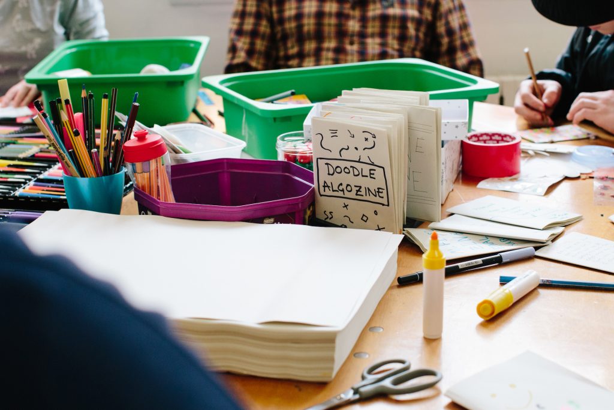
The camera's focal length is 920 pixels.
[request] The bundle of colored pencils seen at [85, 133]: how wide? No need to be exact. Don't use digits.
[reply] eleven centimetres
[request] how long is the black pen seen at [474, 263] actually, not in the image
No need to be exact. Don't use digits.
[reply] fourteen centimetres
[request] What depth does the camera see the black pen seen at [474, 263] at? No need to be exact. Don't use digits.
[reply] ninety-one centimetres
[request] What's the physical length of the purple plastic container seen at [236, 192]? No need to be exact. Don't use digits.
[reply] twenty centimetres
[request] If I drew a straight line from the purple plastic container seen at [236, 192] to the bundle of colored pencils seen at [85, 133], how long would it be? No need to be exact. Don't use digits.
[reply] seventeen centimetres
